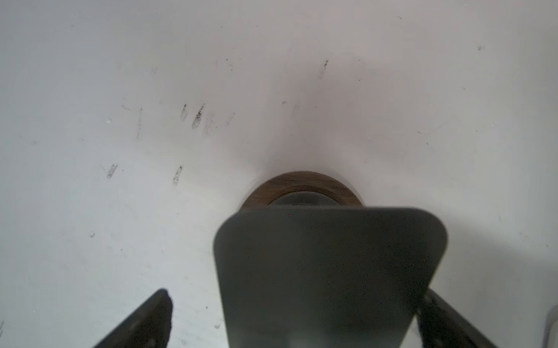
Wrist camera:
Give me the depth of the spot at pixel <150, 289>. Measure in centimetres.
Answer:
17 cm.
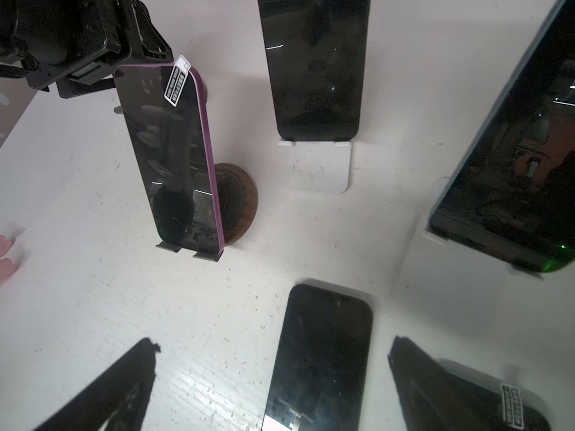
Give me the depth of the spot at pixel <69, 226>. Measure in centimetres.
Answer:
31 cm.
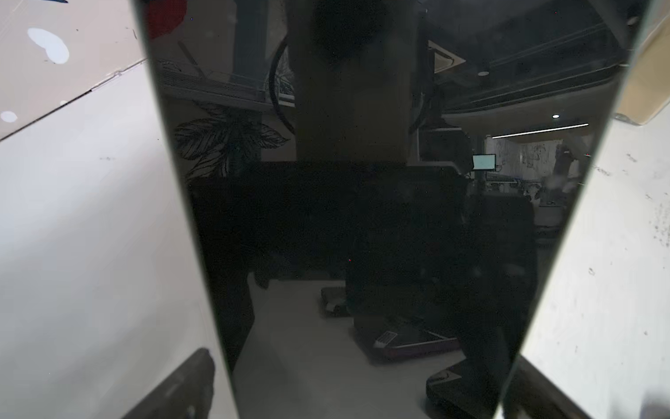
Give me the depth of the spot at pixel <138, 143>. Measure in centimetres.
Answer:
23 cm.
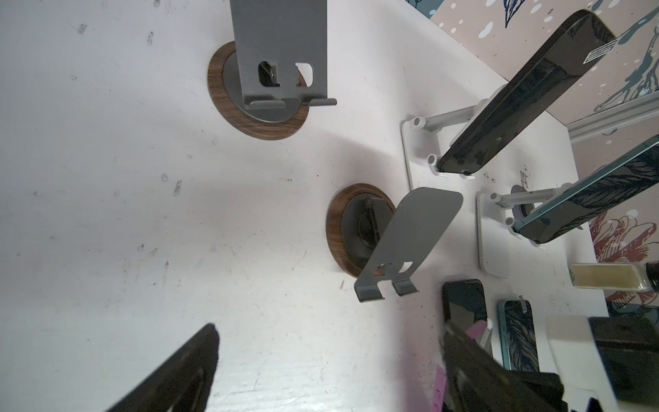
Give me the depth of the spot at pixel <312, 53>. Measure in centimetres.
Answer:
17 cm.
